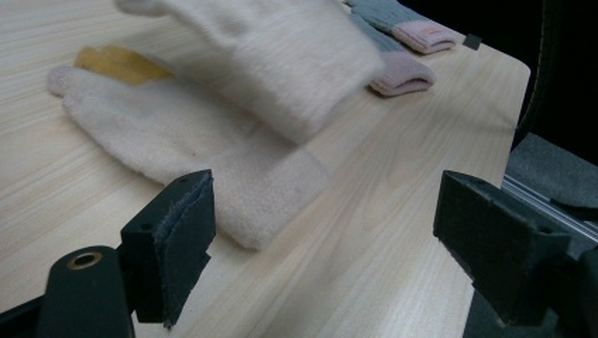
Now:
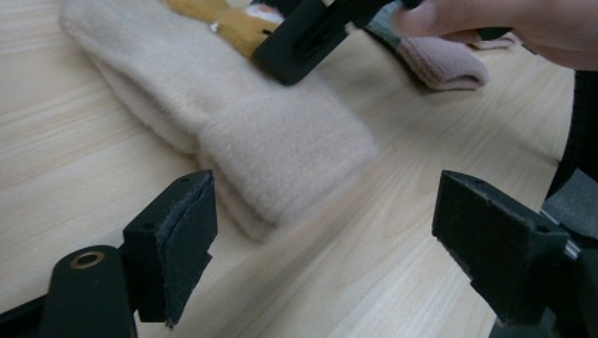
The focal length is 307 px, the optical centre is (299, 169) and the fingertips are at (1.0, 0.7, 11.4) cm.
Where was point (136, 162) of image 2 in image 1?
[134, 204]
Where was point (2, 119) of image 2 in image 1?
[11, 188]
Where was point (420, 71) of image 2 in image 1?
[373, 82]
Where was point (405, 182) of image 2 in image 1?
[376, 180]
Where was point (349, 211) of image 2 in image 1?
[329, 213]
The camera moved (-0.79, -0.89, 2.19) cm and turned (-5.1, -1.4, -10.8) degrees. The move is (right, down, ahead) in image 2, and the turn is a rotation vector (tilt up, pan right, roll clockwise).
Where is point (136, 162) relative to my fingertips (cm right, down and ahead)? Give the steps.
Same point in image 1: (134, 204)
Lens distortion: small
With the camera's turn undone = (134, 204) rotated by (5.1, 1.4, 10.8) degrees = (143, 146)
Shift in y = 146 - 162 = -16 px
Pixels from centre = 146 - 169 = -23 px
Depth = (focal length × move down - pixels from centre × move ahead) / shift = (307 × (-0.89) - (-23) × 2.19) / (-16) = (-273.23 - (-50.37)) / (-16) = -222.86 / (-16) = 13.9 cm
Right of the camera = (x - centre x) × depth / focal length = (136 - 299) × 13.9 / 307 = -7.4 cm
Down from the camera = (y - centre y) × depth / focal length = (162 - 169) × 13.9 / 307 = -0.3 cm
Offset = (right, down, depth) - fingertips = (-7.4, -0.3, 13.9) - (1.0, 0.7, 11.4) = (-8.4, -1.0, 2.5) cm
If I closed now, would that point be between the fingertips? no
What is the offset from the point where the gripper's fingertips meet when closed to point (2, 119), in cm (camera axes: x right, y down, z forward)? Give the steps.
Same point in image 1: (11, 188)
Lens distortion: small
With the camera's turn undone = (11, 188) rotated by (5.1, 1.4, 10.8) degrees = (27, 108)
Shift in x = 27 - 2 = 25 px
Pixels from centre = 27 - 299 = -272 px
Depth = (focal length × move right - pixels from centre × move ahead) / shift = (307 × (-0.79) - (-272) × 2.19) / 25 = (-242.53 - (-595.68)) / 25 = 353.15 / 25 = 14.1 cm
Right of the camera ≈ -13.8 cm
Down from the camera ≈ -2.3 cm
Offset = (right, down, depth) - fingertips = (-13.8, -2.3, 14.1) - (1.0, 0.7, 11.4) = (-14.8, -3.0, 2.7) cm
If I closed now, would that point be between the fingertips? no
